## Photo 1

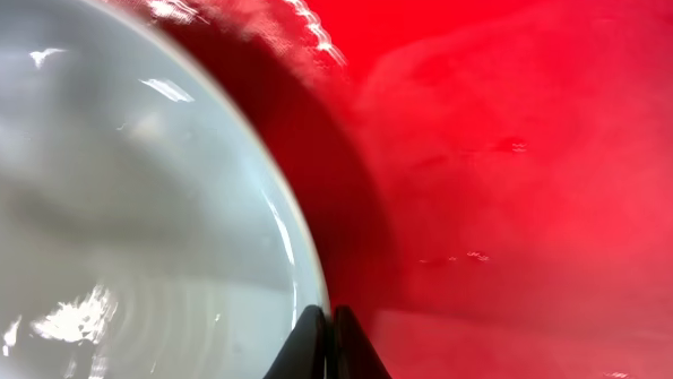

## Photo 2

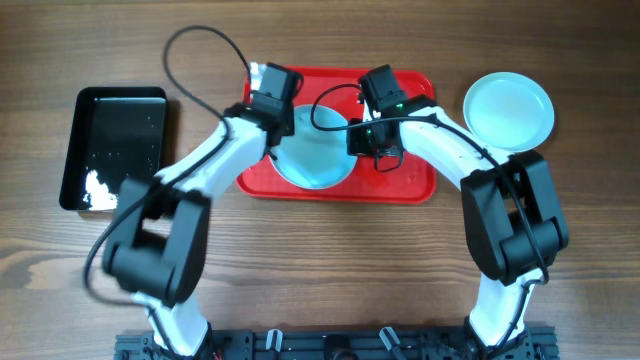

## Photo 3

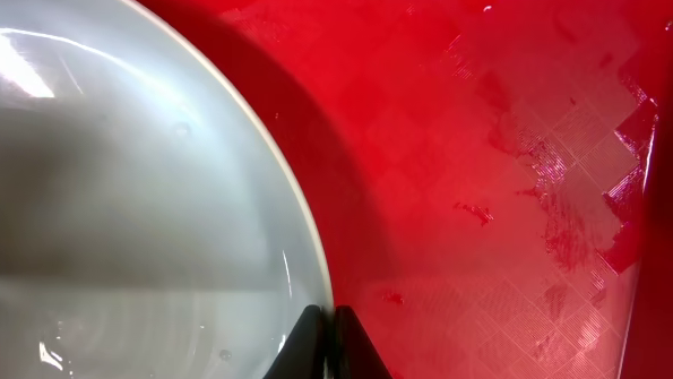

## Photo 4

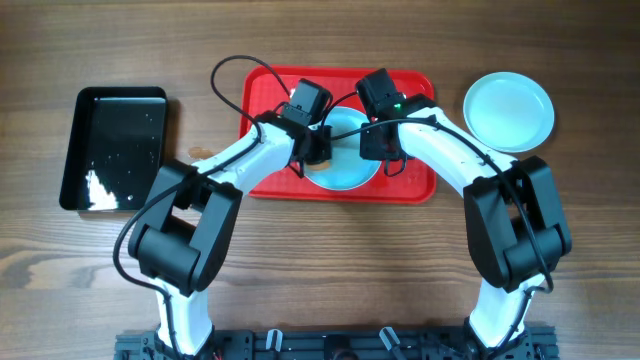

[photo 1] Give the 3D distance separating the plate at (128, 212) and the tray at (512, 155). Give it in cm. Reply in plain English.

Straight line: 10.3 cm.

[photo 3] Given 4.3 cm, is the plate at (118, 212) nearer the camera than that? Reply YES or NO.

NO

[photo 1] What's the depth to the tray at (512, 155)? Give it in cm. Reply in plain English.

It's roughly 8.8 cm from the lens.

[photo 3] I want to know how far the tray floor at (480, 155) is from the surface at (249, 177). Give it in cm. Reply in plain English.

Just about 6.7 cm.

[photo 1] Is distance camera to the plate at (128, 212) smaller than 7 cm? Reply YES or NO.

NO

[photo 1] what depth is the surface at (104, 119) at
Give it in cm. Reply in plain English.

Roughly 9.6 cm.

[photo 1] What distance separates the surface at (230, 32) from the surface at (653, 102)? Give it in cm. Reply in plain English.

Close to 10.0 cm.

